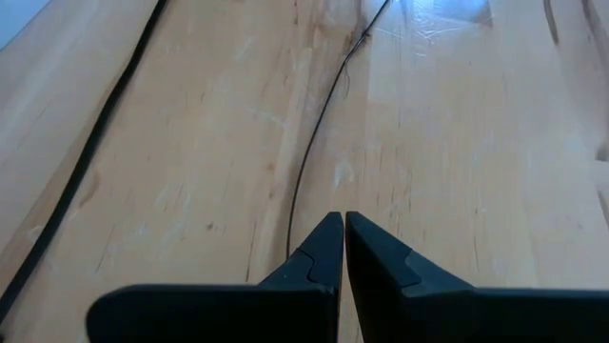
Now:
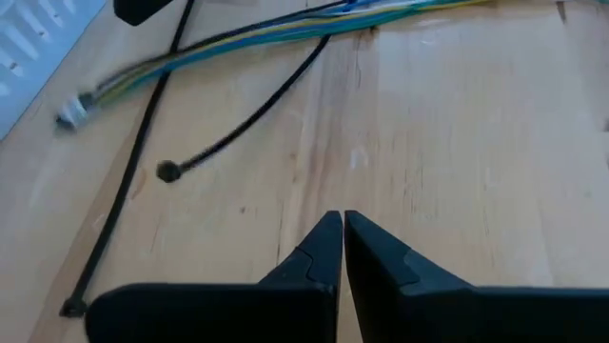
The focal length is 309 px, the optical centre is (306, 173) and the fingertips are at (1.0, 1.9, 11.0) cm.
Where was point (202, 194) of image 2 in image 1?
[164, 207]
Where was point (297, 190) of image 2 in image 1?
[273, 206]
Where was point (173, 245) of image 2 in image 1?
[124, 264]
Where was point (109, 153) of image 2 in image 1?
[59, 150]
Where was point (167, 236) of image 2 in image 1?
[118, 254]
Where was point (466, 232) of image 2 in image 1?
[455, 259]
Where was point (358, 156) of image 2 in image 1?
[342, 172]
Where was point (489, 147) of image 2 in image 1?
[481, 169]
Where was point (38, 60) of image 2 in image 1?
out of view
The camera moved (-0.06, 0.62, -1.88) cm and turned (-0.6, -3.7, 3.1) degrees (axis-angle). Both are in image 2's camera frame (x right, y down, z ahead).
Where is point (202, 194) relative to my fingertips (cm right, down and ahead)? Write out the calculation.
In image 1: (164, 207)
Lens distortion: small
Without the rotation = (164, 207) rotated by (0.6, 3.7, -3.1) degrees = (190, 210)
Parallax in y = 210 - 194 = 16 px
Pixels from centre = 210 - 173 = 37 px
Depth = (focal length * move down - pixels from centre * move ahead) / parallax = (309 * 0.62 - 37 * (-1.88)) / 16 = (191.58 - (-69.56)) / 16 = 261.14 / 16 = 16.3 cm
Right of the camera = (x - centre x) * depth / focal length = (202 - 306) * 16.3 / 309 = -5.5 cm
Down from the camera = (y - centre y) * depth / focal length = (194 - 173) * 16.3 / 309 = 1.1 cm
Offset = (right, down, depth) - fingertips = (-5.5, 1.1, 16.3) - (1.0, 1.9, 11.0) = (-6.5, -0.8, 5.3) cm
If I closed now, would that point be between the fingertips? no
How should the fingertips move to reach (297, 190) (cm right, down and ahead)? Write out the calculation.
In image 1: (273, 206)
Lens distortion: small
Without the rotation = (273, 206) rotated by (0.6, 3.7, -3.1) degrees = (295, 204)
Parallax in y = 204 - 190 = 14 px
Pixels from centre = 204 - 173 = 31 px
Depth = (focal length * move down - pixels from centre * move ahead) / parallax = (309 * 0.62 - 31 * (-1.88)) / 14 = (191.58 - (-58.28)) / 14 = 249.86 / 14 = 17.8 cm
Right of the camera = (x - centre x) * depth / focal length = (297 - 306) * 17.8 / 309 = -0.5 cm
Down from the camera = (y - centre y) * depth / focal length = (190 - 173) * 17.8 / 309 = 1.0 cm
Offset = (right, down, depth) - fingertips = (-0.5, 1.0, 17.8) - (1.0, 1.9, 11.0) = (-1.5, -0.9, 6.8) cm
If I closed now, would that point be between the fingertips? no
